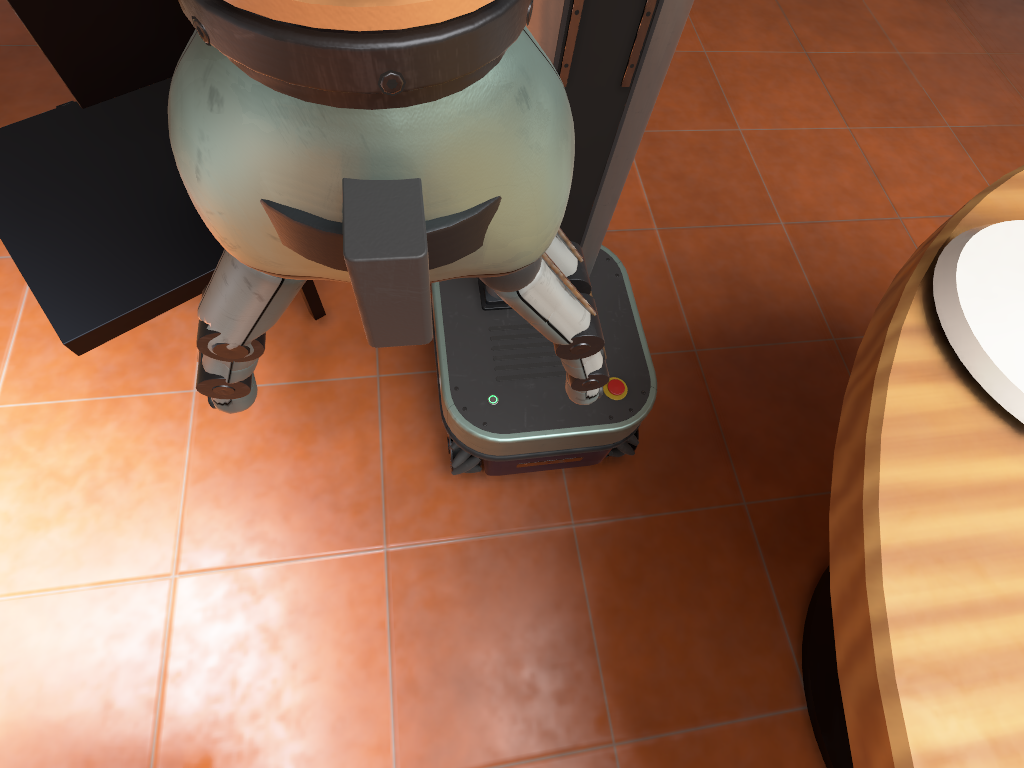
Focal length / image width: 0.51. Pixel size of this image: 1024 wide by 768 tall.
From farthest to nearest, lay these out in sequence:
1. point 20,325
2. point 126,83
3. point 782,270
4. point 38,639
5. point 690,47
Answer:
point 690,47
point 782,270
point 20,325
point 38,639
point 126,83

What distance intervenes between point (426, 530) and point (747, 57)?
199.5cm

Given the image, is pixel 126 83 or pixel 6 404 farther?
pixel 6 404

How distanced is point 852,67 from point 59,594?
2805mm

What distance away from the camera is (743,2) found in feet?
6.925

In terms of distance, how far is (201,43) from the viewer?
0.313 feet

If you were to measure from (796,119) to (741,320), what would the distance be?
89.8 centimetres

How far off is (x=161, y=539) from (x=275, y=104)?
1231mm

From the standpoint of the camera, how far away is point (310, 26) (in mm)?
73

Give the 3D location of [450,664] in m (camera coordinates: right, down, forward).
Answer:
(-0.117, 0.534, 1.026)

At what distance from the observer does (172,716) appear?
37.35 inches

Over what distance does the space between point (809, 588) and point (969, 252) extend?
2.799 feet

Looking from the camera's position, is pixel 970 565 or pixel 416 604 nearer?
pixel 970 565

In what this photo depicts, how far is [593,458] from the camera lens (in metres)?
1.139

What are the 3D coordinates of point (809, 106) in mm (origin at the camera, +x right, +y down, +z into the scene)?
(1032, -962, 1871)

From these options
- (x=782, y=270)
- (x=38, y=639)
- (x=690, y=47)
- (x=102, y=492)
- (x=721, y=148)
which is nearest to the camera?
(x=38, y=639)

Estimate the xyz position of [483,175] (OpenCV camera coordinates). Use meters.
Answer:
(-0.006, -0.042, 0.108)

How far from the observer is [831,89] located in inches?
75.80

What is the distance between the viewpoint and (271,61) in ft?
0.257

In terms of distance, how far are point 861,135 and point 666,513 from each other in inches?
60.91

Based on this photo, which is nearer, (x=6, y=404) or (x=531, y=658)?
(x=531, y=658)

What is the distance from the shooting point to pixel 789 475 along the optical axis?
49.79 inches

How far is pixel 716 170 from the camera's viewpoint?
1686mm
